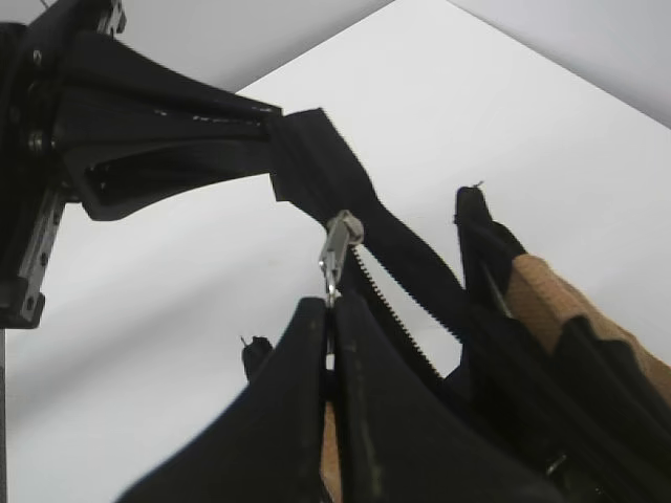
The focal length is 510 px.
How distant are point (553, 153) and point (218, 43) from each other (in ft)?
1.396

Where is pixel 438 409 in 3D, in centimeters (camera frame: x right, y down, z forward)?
(1.5, 2.6, 7.6)

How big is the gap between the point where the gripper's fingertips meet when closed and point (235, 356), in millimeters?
290

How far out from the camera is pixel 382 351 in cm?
9.2

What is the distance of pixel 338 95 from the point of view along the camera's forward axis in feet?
1.860

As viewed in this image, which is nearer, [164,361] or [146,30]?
[164,361]

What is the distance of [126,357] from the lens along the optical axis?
43.1 centimetres

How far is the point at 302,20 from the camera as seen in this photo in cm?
65.7

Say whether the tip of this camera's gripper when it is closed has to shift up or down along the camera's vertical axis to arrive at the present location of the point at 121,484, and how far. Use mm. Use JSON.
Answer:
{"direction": "down", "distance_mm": 149}

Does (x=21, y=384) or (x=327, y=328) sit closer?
(x=327, y=328)

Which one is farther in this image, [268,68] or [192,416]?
[268,68]

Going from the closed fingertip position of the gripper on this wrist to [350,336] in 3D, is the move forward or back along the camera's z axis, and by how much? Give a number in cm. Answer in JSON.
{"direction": "back", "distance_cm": 2.4}

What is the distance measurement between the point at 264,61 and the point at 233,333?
408 mm

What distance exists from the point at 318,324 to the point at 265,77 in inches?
23.11

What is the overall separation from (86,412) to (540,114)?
0.451 m

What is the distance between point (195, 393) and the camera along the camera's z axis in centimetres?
38.2

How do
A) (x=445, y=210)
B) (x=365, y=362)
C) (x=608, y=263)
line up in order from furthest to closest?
(x=445, y=210), (x=608, y=263), (x=365, y=362)

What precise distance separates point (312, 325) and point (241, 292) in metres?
0.338

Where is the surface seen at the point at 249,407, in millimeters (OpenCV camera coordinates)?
(-13, 26, 76)

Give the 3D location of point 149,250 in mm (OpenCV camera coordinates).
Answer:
(-183, 18, 503)

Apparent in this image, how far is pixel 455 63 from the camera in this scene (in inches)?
20.82

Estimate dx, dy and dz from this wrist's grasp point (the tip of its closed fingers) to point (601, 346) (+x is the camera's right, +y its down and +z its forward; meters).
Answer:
(0.078, 0.008, 0.031)

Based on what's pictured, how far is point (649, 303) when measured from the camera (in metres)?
0.322

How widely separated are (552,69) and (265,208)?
0.965ft

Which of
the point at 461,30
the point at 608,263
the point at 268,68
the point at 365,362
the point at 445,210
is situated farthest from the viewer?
the point at 268,68

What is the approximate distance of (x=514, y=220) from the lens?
39.3 cm

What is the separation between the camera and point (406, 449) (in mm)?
65
